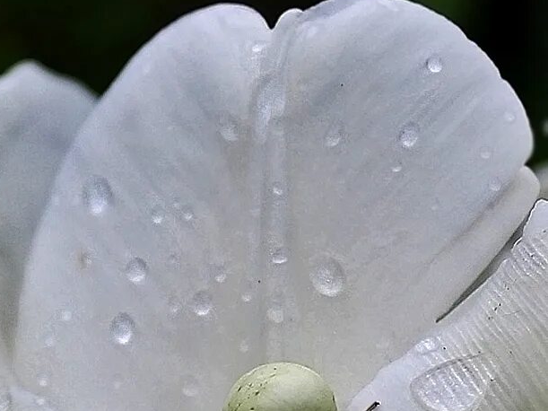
Prompt: I'd like the distance from the camera to the large water droplet at x=454, y=387. Measure in cm. A rough figure will do.
Response: 12 centimeters

Prompt: Distance between the flower petal at x=21, y=167 and the large water droplet at x=454, y=387 please
Measure in cm. A rough figure will do.
Response: 4 centimeters

Prompt: What depth does the camera see the flower petal at x=21, y=167 at? Measure in cm. A rough figure will do.
Response: 15 centimeters

